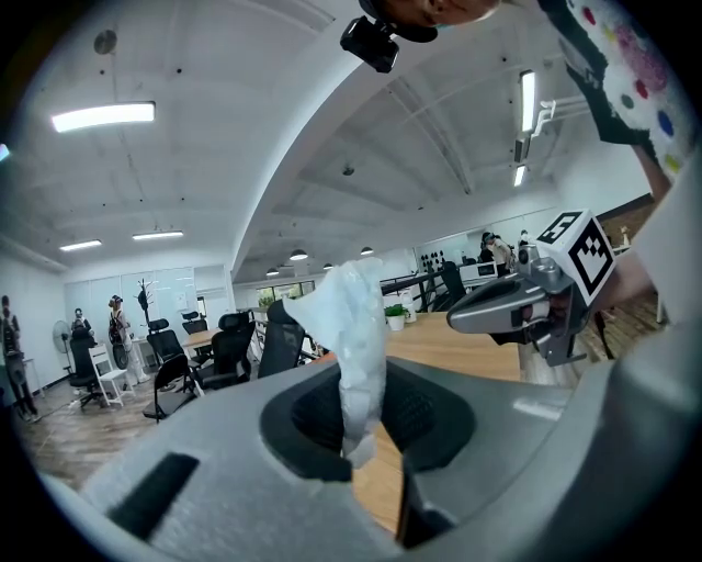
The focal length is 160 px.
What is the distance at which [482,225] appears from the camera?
4606 mm

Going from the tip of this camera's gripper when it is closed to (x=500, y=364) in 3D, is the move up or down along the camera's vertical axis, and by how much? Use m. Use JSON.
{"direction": "down", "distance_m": 0.217}

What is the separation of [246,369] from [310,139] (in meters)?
2.140

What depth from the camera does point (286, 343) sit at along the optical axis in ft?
3.145

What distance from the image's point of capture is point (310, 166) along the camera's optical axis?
118.54 inches

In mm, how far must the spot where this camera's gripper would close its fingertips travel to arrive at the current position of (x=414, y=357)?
625

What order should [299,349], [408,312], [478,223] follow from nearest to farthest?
[299,349], [408,312], [478,223]

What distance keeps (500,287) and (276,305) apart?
1.191m

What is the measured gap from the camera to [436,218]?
546.6 cm

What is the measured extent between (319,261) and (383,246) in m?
2.699

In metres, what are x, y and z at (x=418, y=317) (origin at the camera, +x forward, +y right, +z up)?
(1.182, 0.475, -0.294)

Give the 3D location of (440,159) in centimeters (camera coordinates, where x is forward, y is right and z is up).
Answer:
(326.7, 207.8, 291.0)

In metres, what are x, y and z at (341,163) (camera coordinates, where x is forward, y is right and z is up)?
(3.113, -0.287, 2.476)

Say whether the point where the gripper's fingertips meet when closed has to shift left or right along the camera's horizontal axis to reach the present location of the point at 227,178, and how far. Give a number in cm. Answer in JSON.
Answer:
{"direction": "left", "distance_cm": 263.0}

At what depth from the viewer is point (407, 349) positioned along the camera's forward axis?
70.4 centimetres

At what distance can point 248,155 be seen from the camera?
7.436 ft

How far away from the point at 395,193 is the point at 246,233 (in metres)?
4.299

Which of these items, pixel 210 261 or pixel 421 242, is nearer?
pixel 210 261

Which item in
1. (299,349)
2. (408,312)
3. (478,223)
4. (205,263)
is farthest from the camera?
(478,223)

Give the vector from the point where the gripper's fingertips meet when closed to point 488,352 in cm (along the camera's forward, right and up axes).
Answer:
(36.3, 47.4, -21.5)

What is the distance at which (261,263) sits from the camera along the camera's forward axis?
592.6 centimetres

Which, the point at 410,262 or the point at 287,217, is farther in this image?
the point at 410,262

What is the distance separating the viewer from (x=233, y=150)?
2038mm

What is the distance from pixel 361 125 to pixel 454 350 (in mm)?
3326

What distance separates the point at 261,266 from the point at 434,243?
21.551ft

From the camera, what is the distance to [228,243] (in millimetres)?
4309

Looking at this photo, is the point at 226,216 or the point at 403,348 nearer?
the point at 403,348
